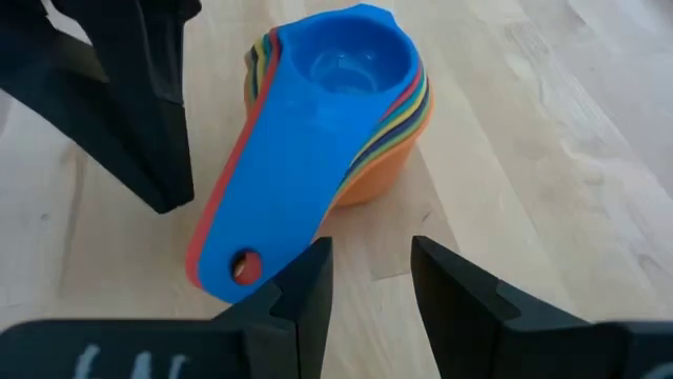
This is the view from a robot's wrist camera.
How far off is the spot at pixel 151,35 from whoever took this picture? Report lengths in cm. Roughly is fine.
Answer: 11 centimeters
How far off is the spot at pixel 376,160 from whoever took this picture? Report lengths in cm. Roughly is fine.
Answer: 13 centimeters
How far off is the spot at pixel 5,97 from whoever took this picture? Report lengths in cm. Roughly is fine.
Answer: 20 centimeters
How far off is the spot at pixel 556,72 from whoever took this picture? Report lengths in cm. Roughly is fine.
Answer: 25 centimeters
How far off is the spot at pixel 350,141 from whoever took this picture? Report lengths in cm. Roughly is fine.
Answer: 12 centimeters
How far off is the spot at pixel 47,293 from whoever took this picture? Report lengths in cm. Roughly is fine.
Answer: 15 centimeters
